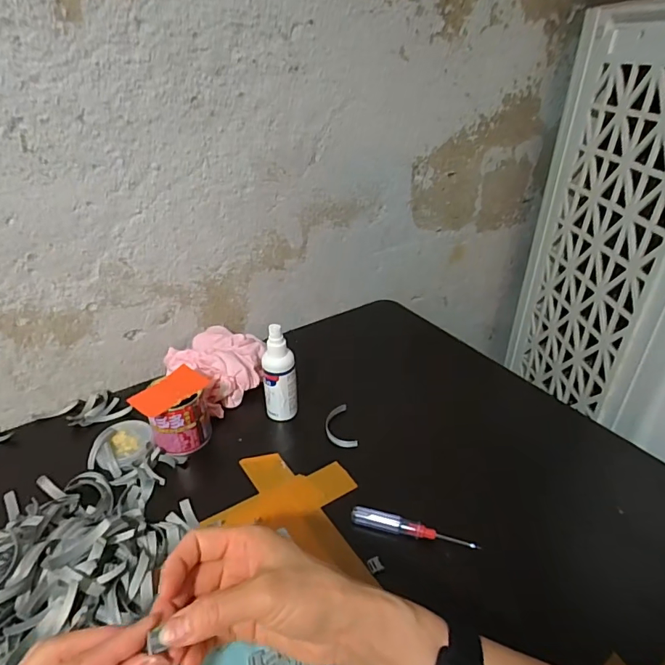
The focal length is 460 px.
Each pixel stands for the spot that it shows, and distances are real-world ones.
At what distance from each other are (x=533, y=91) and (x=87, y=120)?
74.9cm

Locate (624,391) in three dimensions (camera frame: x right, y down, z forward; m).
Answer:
(0.428, 0.087, 0.668)

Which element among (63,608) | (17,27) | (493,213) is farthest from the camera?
(493,213)

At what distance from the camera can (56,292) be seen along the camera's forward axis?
0.534m

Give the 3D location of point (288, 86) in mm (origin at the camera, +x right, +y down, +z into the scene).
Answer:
(-56, -313, 583)

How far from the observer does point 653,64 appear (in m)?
0.597

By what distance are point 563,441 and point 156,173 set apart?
1.985 ft

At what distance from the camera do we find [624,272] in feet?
2.129

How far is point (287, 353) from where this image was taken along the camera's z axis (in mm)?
537

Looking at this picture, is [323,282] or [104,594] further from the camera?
[323,282]

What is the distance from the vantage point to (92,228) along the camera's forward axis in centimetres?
52.7

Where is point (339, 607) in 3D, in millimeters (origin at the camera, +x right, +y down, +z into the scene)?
(4, 170, 282)

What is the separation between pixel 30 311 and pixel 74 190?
149 mm

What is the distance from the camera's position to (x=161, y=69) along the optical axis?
496 mm

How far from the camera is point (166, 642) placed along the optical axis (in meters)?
0.259

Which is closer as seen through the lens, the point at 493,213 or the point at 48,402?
the point at 48,402

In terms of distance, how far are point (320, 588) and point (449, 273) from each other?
0.749 m

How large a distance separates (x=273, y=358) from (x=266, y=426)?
109mm

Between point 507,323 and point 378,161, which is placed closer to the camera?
point 378,161

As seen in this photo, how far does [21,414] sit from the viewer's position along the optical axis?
0.568 m

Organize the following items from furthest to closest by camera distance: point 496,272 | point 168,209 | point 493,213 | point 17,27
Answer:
point 496,272 > point 493,213 > point 168,209 > point 17,27

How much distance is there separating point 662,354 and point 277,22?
2.093ft

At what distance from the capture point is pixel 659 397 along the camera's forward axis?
2.016ft
